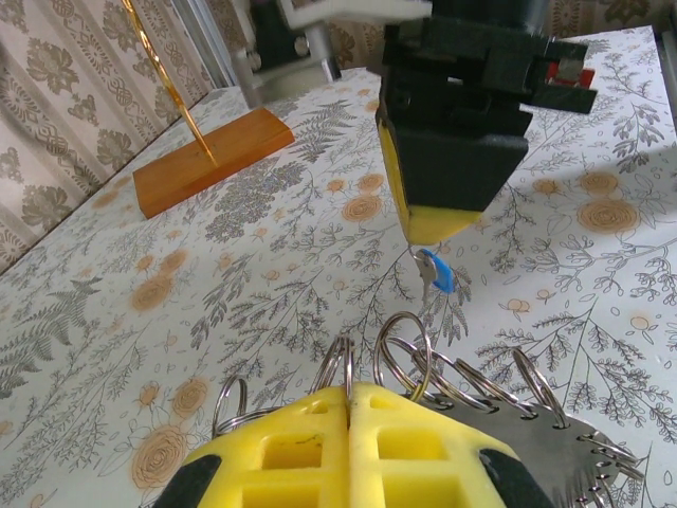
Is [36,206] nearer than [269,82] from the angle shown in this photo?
No

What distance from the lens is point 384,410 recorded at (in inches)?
3.04

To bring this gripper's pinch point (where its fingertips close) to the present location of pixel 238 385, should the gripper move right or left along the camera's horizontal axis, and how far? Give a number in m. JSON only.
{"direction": "left", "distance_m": 0.076}

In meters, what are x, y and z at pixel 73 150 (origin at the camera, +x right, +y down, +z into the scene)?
(-0.394, -0.152, 0.599)

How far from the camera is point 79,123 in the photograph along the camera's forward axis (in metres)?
0.604

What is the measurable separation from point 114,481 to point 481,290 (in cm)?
27.8

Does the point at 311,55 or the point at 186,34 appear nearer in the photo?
the point at 311,55

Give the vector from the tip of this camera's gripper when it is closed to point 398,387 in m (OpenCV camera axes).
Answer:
(0.033, 0.049, 0.163)

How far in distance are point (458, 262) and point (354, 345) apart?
0.102 metres

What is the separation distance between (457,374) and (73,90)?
652 mm

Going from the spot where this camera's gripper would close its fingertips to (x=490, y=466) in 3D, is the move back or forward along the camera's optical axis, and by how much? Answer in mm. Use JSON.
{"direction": "back", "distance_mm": 34}

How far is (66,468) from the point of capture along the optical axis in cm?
28.6

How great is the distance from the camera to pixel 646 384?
0.712 feet

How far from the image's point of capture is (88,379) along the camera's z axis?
1.116 ft

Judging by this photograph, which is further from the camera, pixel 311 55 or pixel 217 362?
pixel 217 362

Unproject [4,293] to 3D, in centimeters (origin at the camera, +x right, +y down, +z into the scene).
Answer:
(-39.8, 4.6, 48.1)

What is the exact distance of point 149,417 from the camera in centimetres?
29.5

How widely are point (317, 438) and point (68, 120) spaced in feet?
2.255

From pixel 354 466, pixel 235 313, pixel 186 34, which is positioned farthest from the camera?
pixel 186 34

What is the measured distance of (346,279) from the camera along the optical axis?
336 millimetres

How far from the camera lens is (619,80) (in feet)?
1.392

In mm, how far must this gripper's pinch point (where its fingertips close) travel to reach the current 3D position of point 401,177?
107

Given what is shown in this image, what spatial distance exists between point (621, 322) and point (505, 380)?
0.260 ft

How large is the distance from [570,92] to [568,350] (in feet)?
0.526

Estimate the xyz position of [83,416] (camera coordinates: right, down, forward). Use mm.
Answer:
(-200, 125, 314)

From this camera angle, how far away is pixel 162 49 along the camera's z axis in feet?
2.345

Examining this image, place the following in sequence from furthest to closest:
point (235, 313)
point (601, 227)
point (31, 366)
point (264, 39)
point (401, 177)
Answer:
point (31, 366), point (235, 313), point (601, 227), point (401, 177), point (264, 39)
